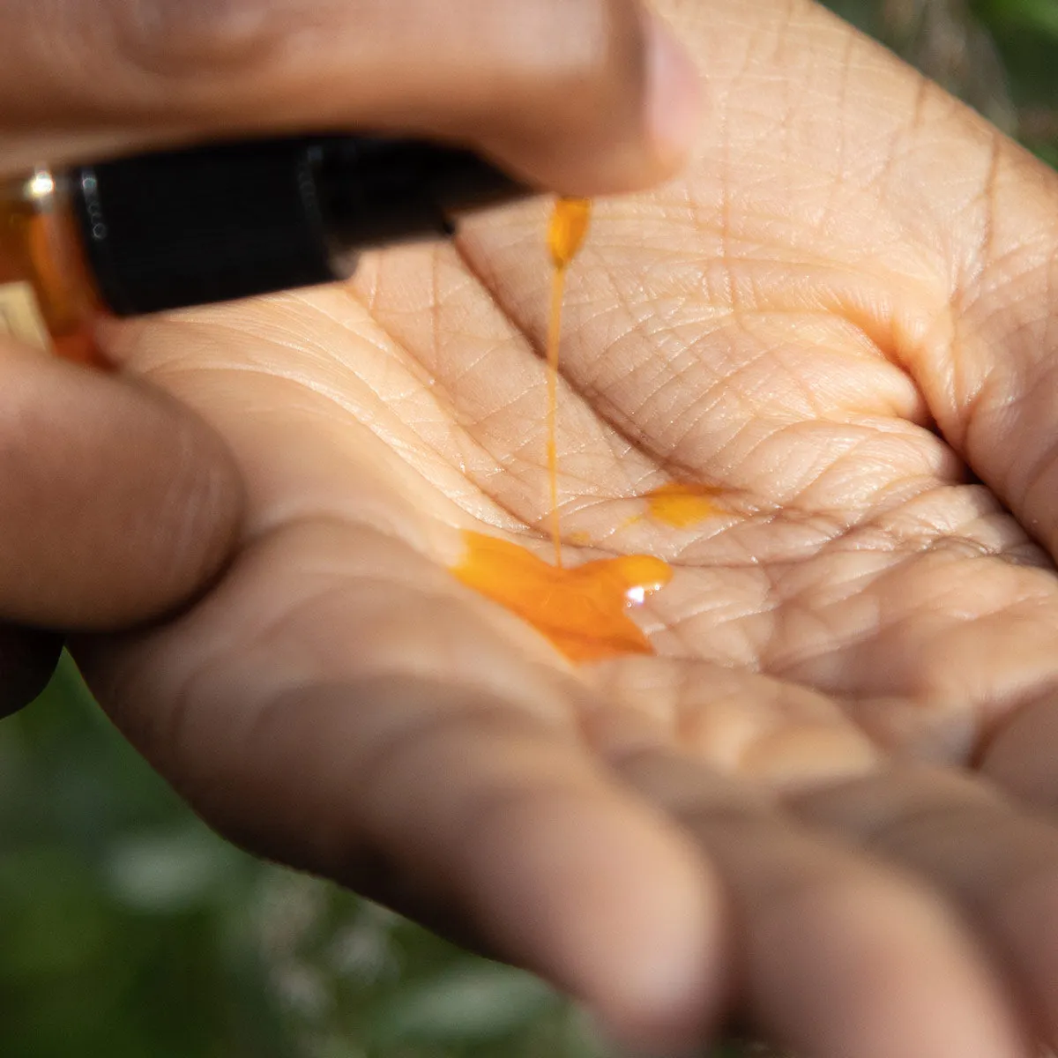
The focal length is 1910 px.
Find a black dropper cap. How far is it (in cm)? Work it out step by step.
Position in the image: (264, 212)
Opposite edges: (84, 242), (525, 187)
Size in pixels = √((525 - 84)² + (242 - 187)²) = 444 px
Real size ≈ 4.0 cm
Depth = focal length × real size / size in pixels = 1910 × 4.0 / 444 = 17.2 cm
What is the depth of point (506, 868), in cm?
15.5
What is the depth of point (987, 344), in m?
0.256
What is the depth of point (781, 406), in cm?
25.6
